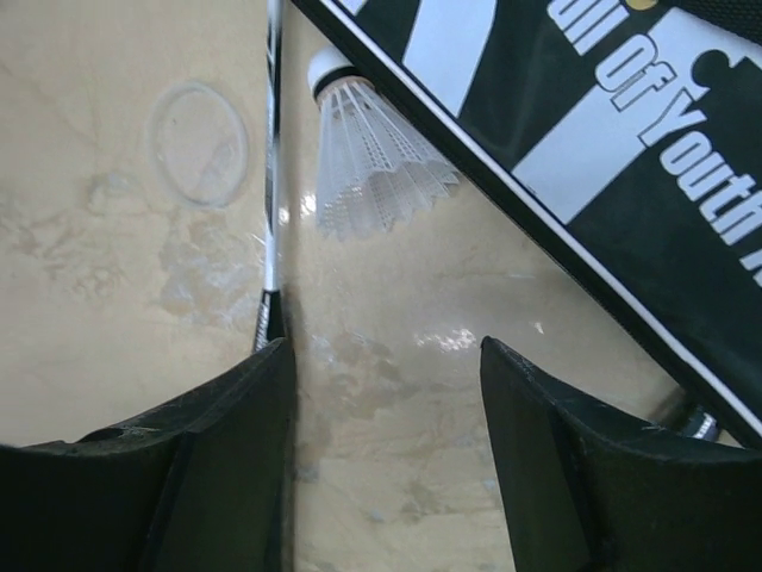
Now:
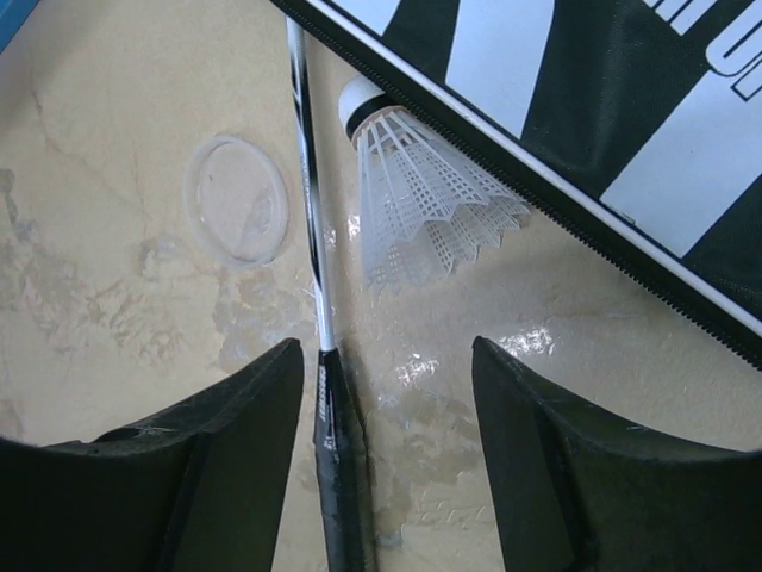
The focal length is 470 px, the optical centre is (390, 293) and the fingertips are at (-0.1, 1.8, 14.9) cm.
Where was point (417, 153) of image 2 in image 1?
[373, 119]
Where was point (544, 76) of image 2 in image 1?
[481, 71]
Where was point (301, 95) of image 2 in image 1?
[275, 56]
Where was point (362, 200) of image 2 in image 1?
[321, 155]
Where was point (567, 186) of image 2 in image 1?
[489, 160]
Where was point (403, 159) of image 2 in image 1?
[361, 122]
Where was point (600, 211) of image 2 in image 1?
[512, 182]
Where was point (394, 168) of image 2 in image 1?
[353, 130]
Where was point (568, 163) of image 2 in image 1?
[492, 143]
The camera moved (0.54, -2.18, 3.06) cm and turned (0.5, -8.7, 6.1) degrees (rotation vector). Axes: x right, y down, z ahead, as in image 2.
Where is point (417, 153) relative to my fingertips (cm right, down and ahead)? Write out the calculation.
In image 1: (373, 119)
Lens distortion: small
Corrected for the turn = (373, 119) rotated by (-0.5, 8.7, -6.1) degrees = (426, 122)
Disparity in y = 122 − 153 = -31 px
Pixels from centre = 122 − 293 = -171 px
Depth = (focal length × move down − pixels from centre × move ahead) ÷ disparity = (470 × (-2.18) − (-171) × 3.06) ÷ (-31) = (-1024.6 − (-523.26)) ÷ (-31) = -501.34 ÷ (-31) = 16.2 cm
Right of the camera = (x − centre x) × depth ÷ focal length = (417 − 390) × 16.2 ÷ 470 = 0.9 cm
Down from the camera = (y − centre y) × depth ÷ focal length = (153 − 293) × 16.2 ÷ 470 = -4.8 cm
Offset = (right, down, depth) − fingertips = (0.9, -4.8, 16.2) − (-0.1, 1.8, 14.9) = (1.0, -6.6, 1.3) cm
Between the fingers? no
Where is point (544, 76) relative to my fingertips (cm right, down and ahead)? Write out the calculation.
In image 1: (481, 71)
Lens distortion: small
Corrected for the turn = (481, 71) rotated by (-0.5, 8.7, -6.1) degrees = (532, 55)
Disparity in y = 55 − 76 = -21 px
Pixels from centre = 55 − 293 = -238 px
Depth = (focal length × move down − pixels from centre × move ahead) ÷ disparity = (470 × (-2.18) − (-238) × 3.06) ÷ (-21) = (-1024.6 − (-728.28)) ÷ (-21) = -296.32 ÷ (-21) = 14.1 cm
Right of the camera = (x − centre x) × depth ÷ focal length = (544 − 390) × 14.1 ÷ 470 = 4.6 cm
Down from the camera = (y − centre y) × depth ÷ focal length = (76 − 293) × 14.1 ÷ 470 = -6.5 cm
Offset = (right, down, depth) − fingertips = (4.6, -6.5, 14.1) − (-0.1, 1.8, 14.9) = (4.7, -8.3, -0.8) cm
Between the fingers? no
